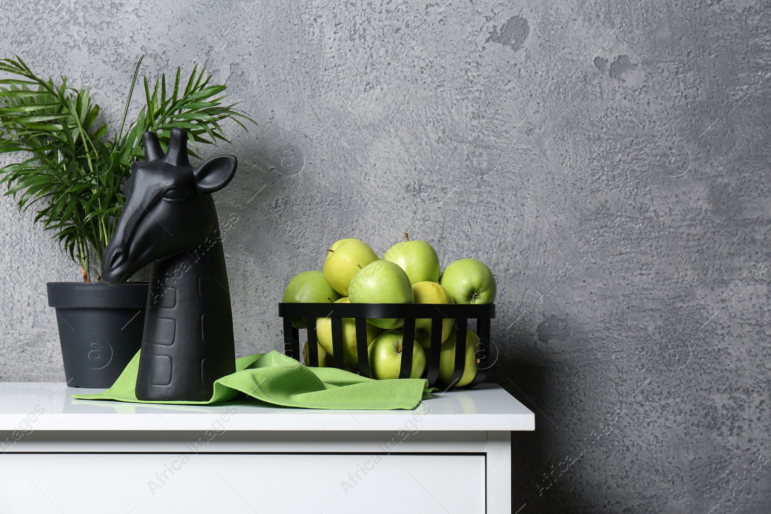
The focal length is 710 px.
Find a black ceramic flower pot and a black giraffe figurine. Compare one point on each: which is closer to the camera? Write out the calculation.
Black ceramic flower pot: at (98, 328), depth ≈ 95.6 cm
Black giraffe figurine: at (176, 270), depth ≈ 81.5 cm
Depths: 81.5 < 95.6
Closer: black giraffe figurine
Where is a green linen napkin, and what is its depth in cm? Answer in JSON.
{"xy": [291, 385], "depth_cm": 79.0}
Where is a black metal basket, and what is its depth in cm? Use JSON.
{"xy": [408, 329], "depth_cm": 82.3}
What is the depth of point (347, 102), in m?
1.148
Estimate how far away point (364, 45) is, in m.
1.151
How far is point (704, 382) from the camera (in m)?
1.101
